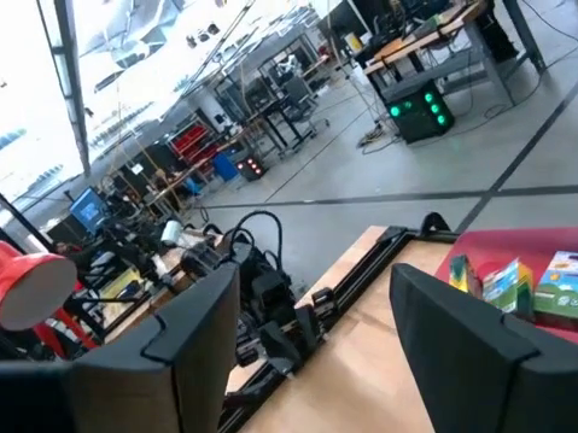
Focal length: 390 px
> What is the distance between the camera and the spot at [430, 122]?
143.5 in
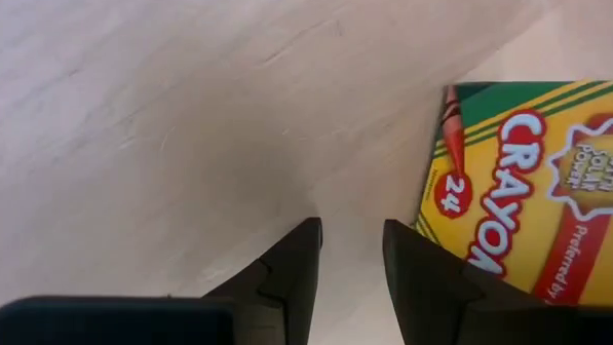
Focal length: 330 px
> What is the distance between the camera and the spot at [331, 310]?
4.7 in
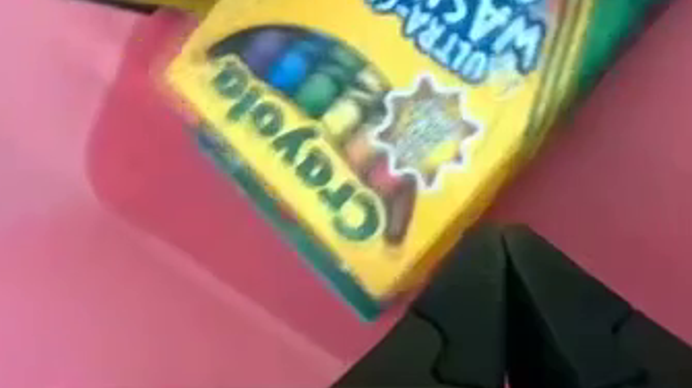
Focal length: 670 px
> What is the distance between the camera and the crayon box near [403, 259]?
4.8 in
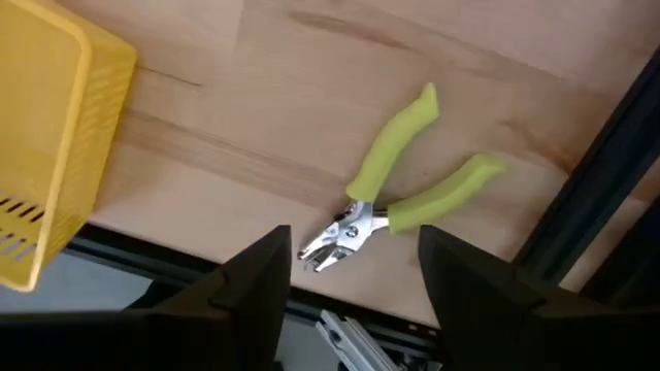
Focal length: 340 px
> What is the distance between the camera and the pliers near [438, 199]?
7.4 in
